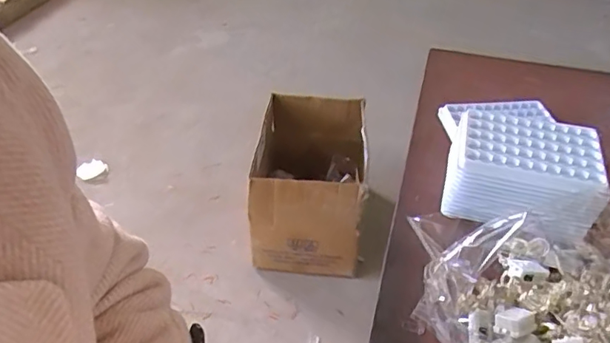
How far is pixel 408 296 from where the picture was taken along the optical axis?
16.57 inches

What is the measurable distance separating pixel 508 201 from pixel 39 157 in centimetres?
37.5

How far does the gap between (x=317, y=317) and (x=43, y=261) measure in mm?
1056

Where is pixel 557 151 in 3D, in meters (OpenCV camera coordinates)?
(0.236, -0.018, 0.479)

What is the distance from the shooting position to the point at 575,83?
69.9 centimetres

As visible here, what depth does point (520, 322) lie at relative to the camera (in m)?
0.358

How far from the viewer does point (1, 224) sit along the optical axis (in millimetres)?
227

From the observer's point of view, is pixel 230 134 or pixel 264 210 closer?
pixel 264 210

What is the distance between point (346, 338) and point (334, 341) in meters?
0.028

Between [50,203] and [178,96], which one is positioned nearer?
[50,203]

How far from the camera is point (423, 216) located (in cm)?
50.4

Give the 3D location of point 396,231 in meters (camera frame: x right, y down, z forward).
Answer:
(0.086, 0.057, 0.482)

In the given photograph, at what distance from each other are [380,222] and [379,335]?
0.986 metres

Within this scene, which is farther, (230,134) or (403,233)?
(230,134)

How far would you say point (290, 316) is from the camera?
1.236 metres

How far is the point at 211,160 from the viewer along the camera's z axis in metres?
1.762

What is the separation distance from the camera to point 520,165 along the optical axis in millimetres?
464

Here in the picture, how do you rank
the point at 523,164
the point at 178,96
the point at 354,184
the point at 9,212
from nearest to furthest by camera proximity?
the point at 9,212 → the point at 523,164 → the point at 354,184 → the point at 178,96

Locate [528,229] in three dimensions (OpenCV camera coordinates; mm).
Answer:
(192, 50, 440)

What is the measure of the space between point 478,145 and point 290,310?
0.866m

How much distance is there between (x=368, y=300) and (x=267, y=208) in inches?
14.47

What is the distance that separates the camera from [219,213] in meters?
1.509

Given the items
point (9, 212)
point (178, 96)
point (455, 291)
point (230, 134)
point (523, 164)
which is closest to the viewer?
point (9, 212)
